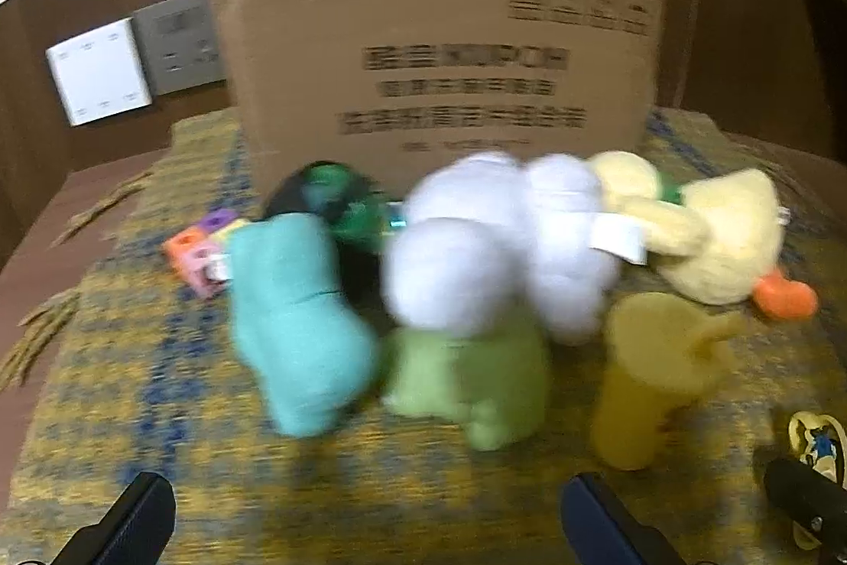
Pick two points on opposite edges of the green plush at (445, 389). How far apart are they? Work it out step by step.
Actual span ≈ 6.1 cm
Edge pixels: (383, 401), (549, 370)
Span in pixels = sqrt((549 - 383)^2 + (401 - 370)^2) = 169 px
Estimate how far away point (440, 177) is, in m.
0.18
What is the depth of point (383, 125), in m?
0.23
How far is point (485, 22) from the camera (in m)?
0.18
